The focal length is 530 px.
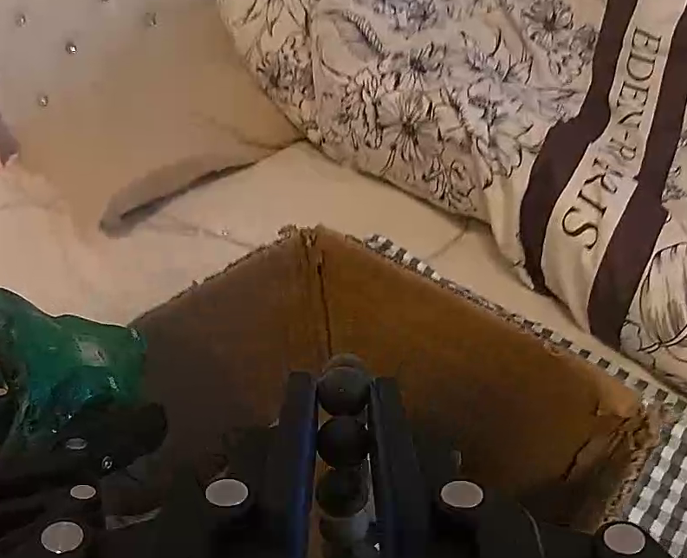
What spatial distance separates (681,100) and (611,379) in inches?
17.06

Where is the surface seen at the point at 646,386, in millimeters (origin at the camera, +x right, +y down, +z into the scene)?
(232, 84, 358)

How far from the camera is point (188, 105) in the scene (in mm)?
682

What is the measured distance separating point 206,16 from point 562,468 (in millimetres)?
807

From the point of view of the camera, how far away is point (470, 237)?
54.9cm

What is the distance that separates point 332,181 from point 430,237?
16.9cm

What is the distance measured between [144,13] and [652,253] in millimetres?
993

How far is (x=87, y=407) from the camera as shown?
0.165 m

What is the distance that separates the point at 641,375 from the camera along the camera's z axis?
374mm

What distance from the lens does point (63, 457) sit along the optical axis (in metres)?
0.138

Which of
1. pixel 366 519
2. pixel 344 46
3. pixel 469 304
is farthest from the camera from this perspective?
pixel 344 46

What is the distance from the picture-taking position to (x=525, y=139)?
0.416 meters

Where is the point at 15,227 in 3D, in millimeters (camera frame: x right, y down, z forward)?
(-445, -65, 626)

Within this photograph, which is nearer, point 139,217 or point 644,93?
point 644,93

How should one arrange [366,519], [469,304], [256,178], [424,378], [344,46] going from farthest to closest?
[256,178], [344,46], [424,378], [469,304], [366,519]

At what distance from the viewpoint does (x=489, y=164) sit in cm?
43.8

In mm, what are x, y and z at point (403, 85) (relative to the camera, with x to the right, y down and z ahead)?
(60, -192, 508)

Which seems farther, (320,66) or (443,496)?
(320,66)

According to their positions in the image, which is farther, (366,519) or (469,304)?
(469,304)

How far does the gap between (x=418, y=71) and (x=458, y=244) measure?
183 millimetres

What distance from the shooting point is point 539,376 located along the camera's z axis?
23.1 cm

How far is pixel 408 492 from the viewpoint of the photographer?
79 millimetres

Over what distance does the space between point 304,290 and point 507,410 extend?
0.452ft
